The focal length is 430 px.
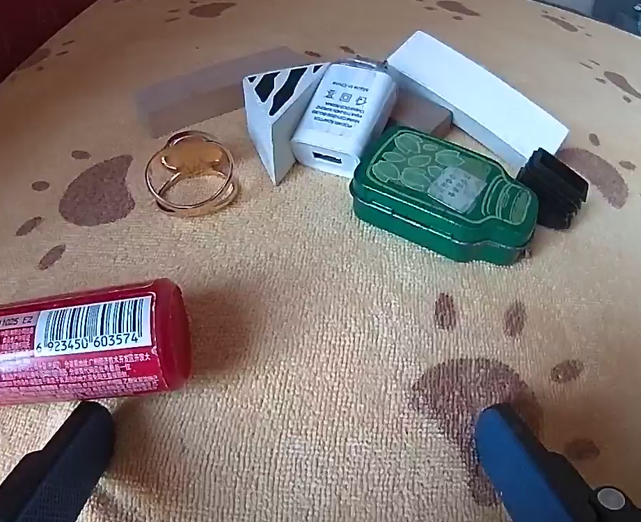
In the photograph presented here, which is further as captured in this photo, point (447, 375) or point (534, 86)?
point (534, 86)

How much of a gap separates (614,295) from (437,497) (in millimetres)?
107

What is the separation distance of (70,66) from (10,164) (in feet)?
0.39

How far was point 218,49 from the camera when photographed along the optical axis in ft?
0.82

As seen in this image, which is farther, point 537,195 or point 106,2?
point 106,2

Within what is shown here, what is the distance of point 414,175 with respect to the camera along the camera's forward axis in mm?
144

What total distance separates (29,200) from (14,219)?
1.2cm

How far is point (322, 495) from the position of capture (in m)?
0.10

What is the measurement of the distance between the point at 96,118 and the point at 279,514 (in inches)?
8.15

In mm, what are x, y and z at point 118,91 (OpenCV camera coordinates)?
(-116, -100, 217)

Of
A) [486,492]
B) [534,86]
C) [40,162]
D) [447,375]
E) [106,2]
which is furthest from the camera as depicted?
[106,2]

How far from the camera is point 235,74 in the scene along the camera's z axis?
19.7 cm

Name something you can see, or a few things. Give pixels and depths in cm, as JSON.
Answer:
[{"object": "red tube", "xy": [49, 345], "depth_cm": 8.7}, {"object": "worktop", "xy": [293, 296], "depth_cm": 13.3}]

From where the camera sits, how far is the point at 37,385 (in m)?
0.09

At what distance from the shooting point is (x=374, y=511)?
0.09m

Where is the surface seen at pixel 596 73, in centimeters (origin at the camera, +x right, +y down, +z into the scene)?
(23.3, -15.8, 28.0)

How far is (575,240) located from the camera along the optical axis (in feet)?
0.51

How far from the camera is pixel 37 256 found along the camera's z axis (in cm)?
13.9
